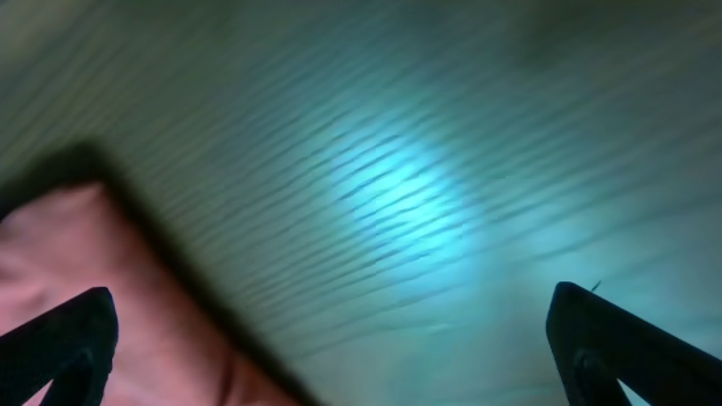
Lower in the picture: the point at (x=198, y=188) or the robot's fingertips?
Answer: The robot's fingertips.
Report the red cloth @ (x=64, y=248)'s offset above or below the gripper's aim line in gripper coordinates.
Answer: 38 millimetres down.
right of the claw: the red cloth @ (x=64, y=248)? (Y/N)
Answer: N.
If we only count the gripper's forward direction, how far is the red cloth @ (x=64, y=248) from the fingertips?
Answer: 79 millimetres.
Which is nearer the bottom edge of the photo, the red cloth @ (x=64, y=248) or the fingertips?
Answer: The fingertips.
